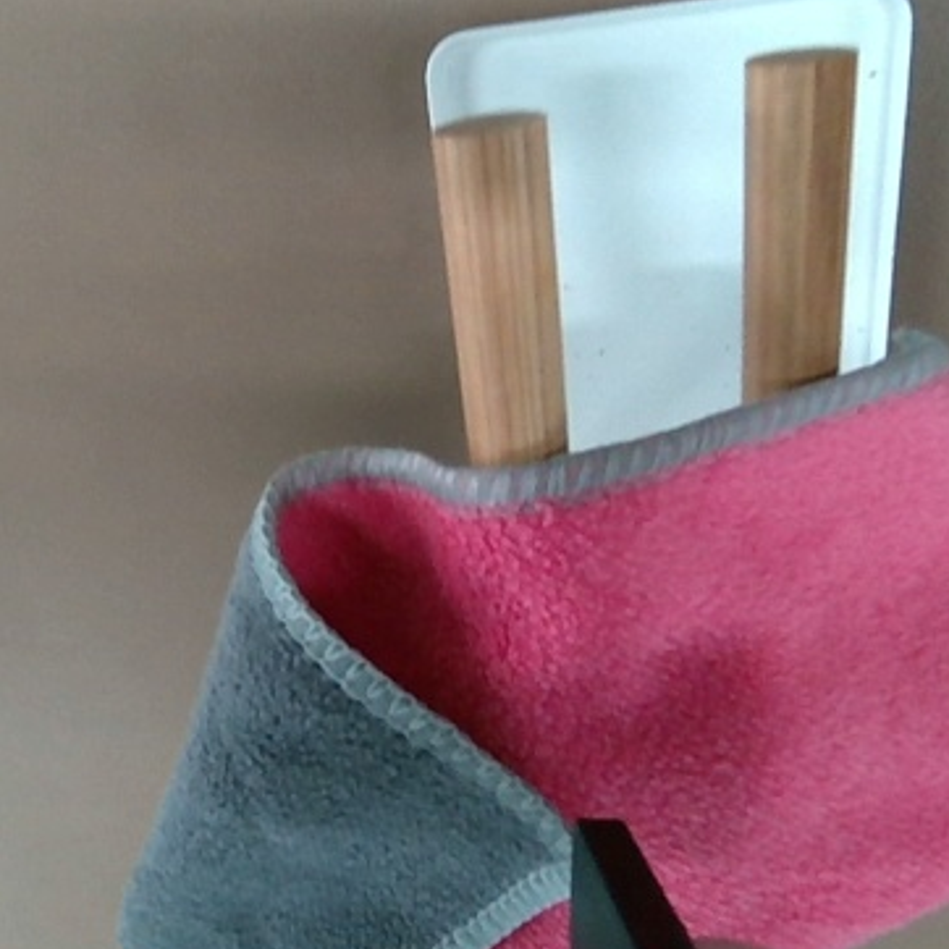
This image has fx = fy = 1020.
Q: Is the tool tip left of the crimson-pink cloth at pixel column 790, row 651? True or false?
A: true
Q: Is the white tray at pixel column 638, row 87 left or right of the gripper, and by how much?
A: right: 7.9 cm
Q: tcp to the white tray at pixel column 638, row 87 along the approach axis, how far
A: 8.3 cm
